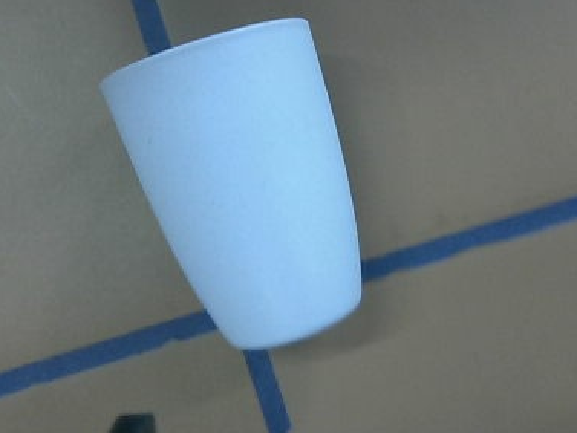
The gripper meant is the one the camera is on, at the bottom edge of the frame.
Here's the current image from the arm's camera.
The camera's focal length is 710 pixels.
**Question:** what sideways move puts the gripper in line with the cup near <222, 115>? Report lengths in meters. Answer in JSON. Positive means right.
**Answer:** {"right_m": -0.042}

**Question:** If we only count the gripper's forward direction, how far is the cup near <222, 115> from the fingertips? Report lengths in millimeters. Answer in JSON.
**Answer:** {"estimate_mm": 74}

